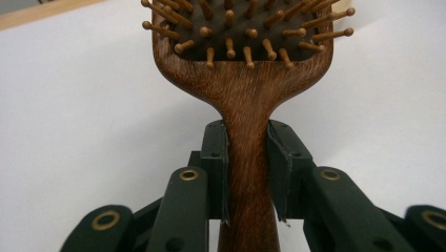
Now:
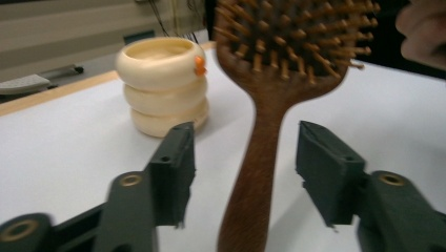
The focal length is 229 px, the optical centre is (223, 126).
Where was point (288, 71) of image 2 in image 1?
moved
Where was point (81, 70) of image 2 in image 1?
out of view
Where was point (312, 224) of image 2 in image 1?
out of view
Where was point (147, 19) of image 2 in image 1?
out of view
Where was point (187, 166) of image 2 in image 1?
on the gripper
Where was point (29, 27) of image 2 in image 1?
out of view
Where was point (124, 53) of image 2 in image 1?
out of view
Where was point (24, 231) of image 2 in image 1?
on the gripper
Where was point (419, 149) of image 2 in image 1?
out of view
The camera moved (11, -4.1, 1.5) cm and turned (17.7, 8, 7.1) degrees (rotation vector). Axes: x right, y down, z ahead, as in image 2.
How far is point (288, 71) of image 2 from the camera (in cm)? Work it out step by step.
In image 1: it moved, so can't triangulate
Depth by eye ≈ 12.6 cm
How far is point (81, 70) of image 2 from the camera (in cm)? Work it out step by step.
In image 1: out of view, so can't triangulate
Depth by eye ≈ 189.5 cm
